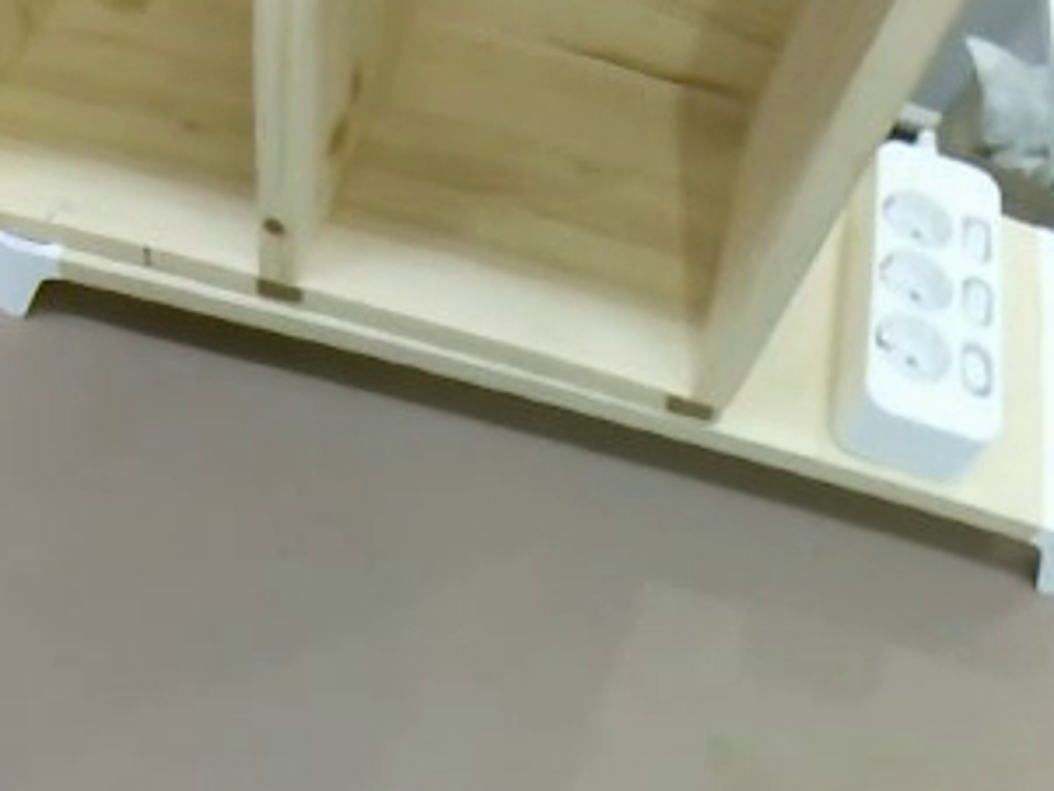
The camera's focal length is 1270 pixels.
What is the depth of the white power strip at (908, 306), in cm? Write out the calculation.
Physical size ≈ 7.7 cm
Endpoints: (841, 302), (999, 312)
Size in pixels = √((999 − 841)² + (312 − 302)²) = 158 px
Distance = focal length × physical size / size in pixels = 1270 × 7.7 / 158 = 61.9 cm
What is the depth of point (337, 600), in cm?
55.1
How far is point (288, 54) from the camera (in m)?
0.412
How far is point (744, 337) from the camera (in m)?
0.514
